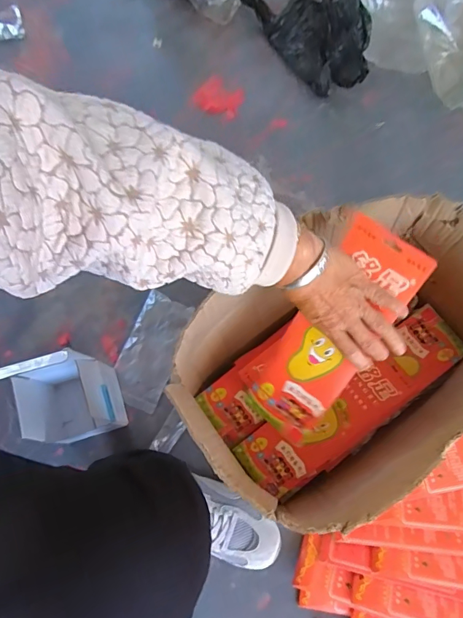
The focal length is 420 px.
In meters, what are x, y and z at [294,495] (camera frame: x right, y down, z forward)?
(0.085, 0.251, 0.523)

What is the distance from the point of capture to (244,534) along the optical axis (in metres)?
0.558

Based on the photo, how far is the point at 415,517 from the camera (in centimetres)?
57.1

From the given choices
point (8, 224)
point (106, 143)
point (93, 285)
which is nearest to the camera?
point (8, 224)

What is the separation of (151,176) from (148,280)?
0.245 feet

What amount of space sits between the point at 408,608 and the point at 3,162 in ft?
2.206

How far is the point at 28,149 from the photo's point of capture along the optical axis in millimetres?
213

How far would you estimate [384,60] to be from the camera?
0.910 m

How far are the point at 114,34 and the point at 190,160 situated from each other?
3.069 ft

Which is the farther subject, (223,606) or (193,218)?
(223,606)

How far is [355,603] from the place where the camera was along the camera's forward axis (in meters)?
0.531

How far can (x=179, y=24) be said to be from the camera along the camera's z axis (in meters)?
0.976

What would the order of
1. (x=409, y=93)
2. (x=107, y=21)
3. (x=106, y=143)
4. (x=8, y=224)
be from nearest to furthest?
(x=8, y=224) < (x=106, y=143) < (x=409, y=93) < (x=107, y=21)

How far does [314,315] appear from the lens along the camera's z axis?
15.98 inches

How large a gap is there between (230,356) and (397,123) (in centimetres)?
60.1

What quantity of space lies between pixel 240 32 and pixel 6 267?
0.937 m

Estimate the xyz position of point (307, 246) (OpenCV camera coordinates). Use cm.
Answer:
(6.6, -4.7, 35.4)

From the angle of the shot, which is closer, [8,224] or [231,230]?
[8,224]

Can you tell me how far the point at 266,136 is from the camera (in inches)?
33.06

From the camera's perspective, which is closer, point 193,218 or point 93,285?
point 193,218

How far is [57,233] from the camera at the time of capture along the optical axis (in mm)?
251

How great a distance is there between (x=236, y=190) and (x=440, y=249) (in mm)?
341

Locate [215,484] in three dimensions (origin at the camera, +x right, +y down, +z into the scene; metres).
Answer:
(-0.021, 0.266, 0.599)
